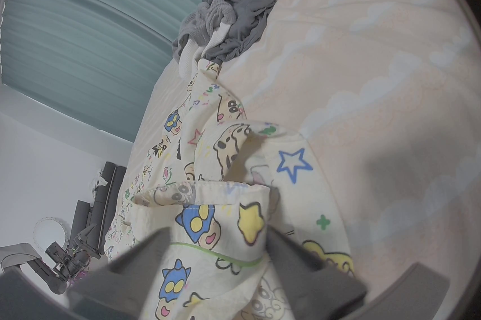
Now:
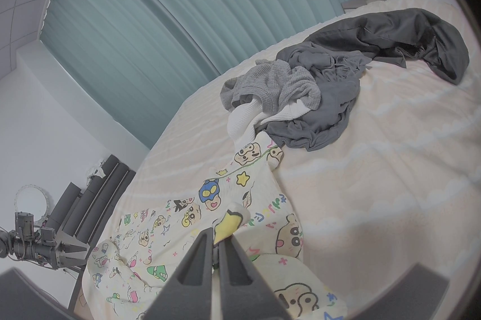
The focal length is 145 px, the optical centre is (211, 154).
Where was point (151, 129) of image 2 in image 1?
[135, 124]
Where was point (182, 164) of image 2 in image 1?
[158, 125]
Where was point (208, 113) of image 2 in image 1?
[172, 80]
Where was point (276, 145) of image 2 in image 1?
[213, 63]
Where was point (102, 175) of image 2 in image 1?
[104, 183]
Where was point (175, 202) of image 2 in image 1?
[153, 148]
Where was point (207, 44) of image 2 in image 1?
[159, 24]
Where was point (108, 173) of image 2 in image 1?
[110, 179]
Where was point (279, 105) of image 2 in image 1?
[209, 35]
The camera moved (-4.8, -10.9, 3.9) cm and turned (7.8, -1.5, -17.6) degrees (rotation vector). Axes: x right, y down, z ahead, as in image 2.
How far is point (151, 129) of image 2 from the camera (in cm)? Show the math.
In image 1: (135, 124)
Lens distortion: too large to triangulate
Depth ≈ 207.5 cm
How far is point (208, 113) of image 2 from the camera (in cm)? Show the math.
In image 1: (172, 80)
Lens distortion: too large to triangulate
Depth ≈ 60.4 cm
